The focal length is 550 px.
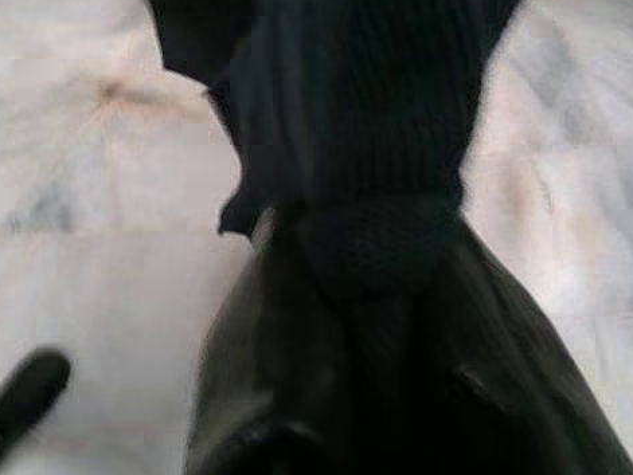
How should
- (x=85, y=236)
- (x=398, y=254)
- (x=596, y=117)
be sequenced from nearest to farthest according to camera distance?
1. (x=398, y=254)
2. (x=85, y=236)
3. (x=596, y=117)

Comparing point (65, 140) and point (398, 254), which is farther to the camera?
point (65, 140)

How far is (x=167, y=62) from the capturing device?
0.204 meters

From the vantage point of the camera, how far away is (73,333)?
2.393ft

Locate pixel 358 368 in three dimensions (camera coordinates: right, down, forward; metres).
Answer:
(0.004, 0.014, 0.061)

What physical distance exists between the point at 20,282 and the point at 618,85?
1.018 m

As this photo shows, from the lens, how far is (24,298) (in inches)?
29.09

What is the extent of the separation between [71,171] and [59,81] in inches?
6.67

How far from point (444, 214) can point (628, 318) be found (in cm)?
90.6

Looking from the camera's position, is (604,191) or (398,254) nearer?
(398,254)

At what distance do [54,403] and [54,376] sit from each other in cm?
3.5

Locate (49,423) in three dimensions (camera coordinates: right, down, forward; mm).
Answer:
(-343, 239, 687)

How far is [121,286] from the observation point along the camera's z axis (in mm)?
758

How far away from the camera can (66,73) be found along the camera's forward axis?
0.863 metres

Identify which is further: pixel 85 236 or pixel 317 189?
pixel 85 236

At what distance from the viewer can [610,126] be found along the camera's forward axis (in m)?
0.936

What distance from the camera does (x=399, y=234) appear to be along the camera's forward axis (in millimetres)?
62

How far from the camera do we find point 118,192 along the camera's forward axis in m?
0.807

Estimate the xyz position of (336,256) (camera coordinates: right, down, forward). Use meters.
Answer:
(0.002, 0.002, 0.063)

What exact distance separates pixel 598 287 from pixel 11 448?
84.3 cm

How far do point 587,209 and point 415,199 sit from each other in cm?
92.5

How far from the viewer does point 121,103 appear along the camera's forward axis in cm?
85.5

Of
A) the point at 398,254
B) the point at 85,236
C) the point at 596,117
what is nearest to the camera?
the point at 398,254
